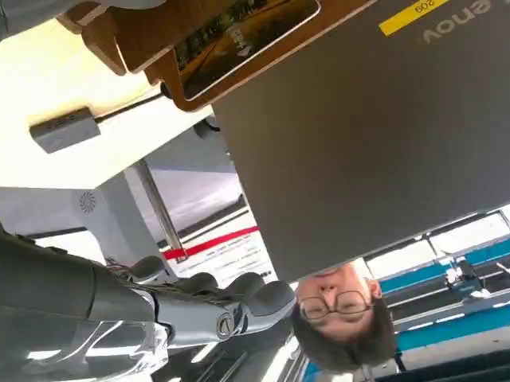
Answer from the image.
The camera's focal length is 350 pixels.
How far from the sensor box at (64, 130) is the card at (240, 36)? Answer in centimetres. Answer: Just about 31.1 cm.
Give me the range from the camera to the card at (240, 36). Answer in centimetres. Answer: Estimated at 13.4 cm.
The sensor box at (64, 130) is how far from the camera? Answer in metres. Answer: About 0.391 m from the camera.
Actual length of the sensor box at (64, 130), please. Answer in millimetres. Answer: Approximately 69 mm.
